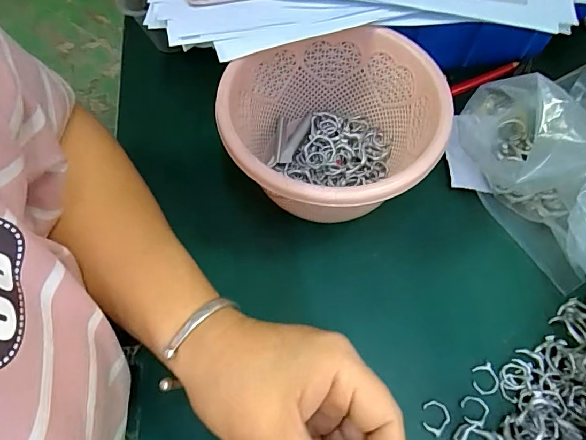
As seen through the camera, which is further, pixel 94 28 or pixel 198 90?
pixel 94 28

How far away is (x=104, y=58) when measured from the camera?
1488 millimetres

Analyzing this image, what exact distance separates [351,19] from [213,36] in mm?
96

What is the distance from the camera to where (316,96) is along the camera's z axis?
1.166 feet

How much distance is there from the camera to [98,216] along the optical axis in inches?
9.46

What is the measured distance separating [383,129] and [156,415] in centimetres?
26.6

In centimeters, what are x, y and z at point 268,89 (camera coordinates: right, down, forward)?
(-1.9, -10.0, 32.8)

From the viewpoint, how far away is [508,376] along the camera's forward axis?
0.918 ft

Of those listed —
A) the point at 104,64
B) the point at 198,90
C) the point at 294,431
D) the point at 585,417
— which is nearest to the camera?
the point at 294,431

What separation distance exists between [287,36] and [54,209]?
18.2cm

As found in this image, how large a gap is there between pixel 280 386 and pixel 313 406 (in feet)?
0.064

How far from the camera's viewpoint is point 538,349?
28.6 centimetres

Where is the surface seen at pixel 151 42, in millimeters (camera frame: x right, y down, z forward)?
(-134, -168, 403)

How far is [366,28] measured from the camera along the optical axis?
0.988 feet

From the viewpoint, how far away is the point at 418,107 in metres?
0.304

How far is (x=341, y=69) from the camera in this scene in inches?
13.19

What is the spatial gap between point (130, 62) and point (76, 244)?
25.5 centimetres

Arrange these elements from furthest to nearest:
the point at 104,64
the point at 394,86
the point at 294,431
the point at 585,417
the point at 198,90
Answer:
the point at 104,64, the point at 198,90, the point at 394,86, the point at 585,417, the point at 294,431

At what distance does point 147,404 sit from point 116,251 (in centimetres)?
11.0

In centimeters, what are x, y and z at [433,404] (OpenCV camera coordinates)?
(9.1, 11.8, 27.4)

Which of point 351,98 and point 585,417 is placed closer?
point 585,417

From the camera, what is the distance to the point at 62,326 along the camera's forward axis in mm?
187

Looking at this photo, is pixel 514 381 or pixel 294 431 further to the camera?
pixel 514 381
